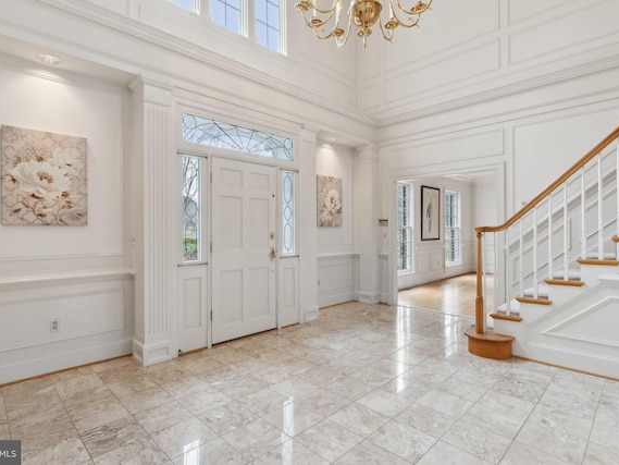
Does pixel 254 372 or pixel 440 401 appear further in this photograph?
pixel 254 372

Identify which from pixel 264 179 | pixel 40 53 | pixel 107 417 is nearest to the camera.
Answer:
pixel 107 417

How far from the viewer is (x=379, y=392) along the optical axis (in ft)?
9.95

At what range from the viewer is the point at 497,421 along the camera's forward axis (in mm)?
2602

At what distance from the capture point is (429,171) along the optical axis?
5.92 meters

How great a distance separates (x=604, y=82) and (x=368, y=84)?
136 inches

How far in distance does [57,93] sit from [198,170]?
1.54m

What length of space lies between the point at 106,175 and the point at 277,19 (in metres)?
3.63

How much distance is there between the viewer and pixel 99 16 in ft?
10.5

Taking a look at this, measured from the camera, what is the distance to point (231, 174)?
14.2 ft

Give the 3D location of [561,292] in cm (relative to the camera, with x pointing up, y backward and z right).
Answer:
(-60, -361, 252)

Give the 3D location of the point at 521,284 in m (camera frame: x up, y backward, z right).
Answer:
(-0.57, -3.88, 2.29)

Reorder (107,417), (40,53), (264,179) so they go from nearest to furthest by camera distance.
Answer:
(107,417) → (40,53) → (264,179)

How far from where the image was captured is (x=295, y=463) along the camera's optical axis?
211 cm

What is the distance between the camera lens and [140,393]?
9.66ft

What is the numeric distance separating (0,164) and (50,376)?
2033mm

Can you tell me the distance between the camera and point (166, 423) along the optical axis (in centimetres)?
251

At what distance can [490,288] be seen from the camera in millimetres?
8074

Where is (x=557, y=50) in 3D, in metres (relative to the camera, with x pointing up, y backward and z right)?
(2.42, -4.80, 3.29)

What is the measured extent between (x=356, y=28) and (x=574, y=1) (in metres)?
3.34

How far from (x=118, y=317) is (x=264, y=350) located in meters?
1.68

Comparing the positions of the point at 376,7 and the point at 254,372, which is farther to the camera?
the point at 254,372

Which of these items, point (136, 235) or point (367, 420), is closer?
point (367, 420)
